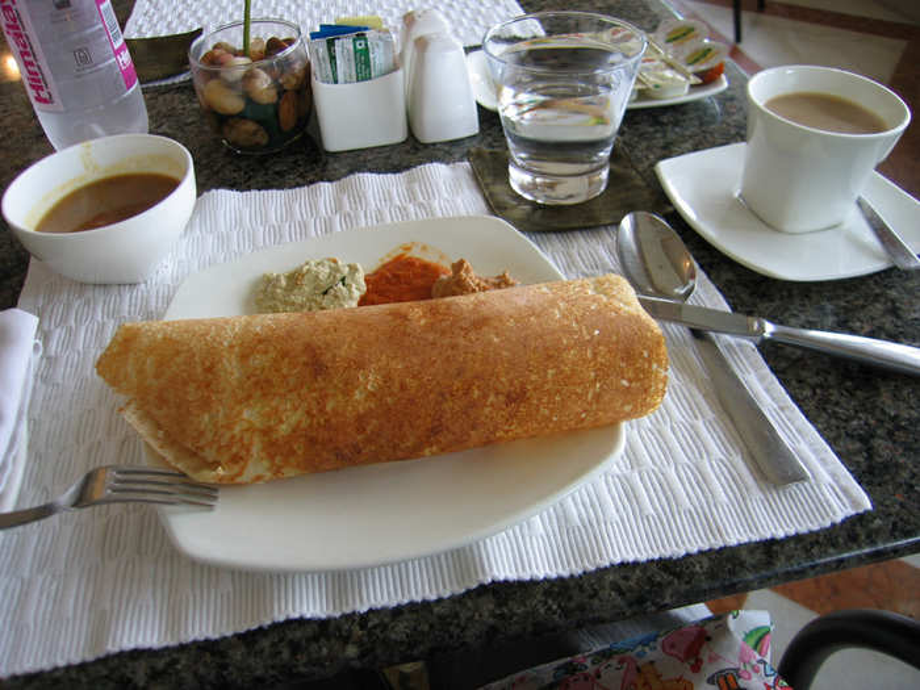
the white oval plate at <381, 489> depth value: 0.371 m
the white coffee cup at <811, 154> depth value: 0.460 m
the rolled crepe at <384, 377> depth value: 0.376 m
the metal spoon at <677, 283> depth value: 0.477 m
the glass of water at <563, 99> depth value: 0.522 m
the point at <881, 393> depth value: 0.424 m
